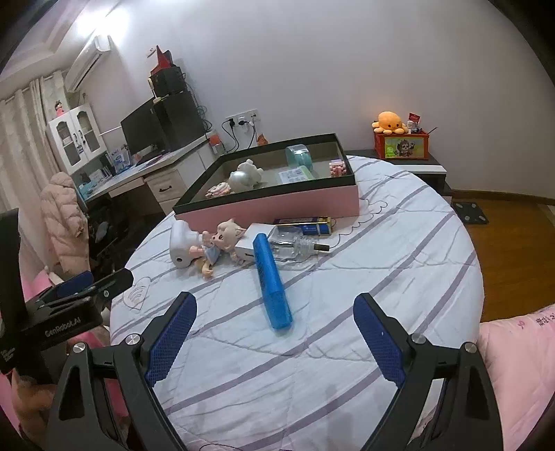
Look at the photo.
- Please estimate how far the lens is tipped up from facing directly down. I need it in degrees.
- About 56°
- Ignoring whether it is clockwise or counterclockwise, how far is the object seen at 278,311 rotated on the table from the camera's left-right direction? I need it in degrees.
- About 80°
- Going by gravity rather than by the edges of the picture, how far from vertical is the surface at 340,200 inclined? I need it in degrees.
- About 3°
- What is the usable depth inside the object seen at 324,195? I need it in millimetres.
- About 50 millimeters
